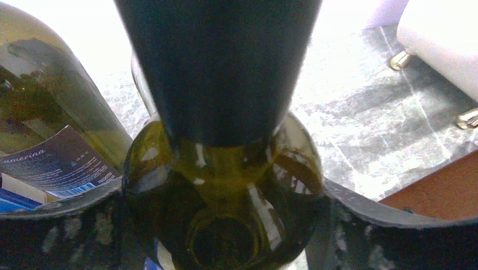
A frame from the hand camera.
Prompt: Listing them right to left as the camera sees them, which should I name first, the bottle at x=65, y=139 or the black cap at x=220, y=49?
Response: the black cap

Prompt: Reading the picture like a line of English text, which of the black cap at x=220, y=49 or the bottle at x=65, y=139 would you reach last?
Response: the black cap

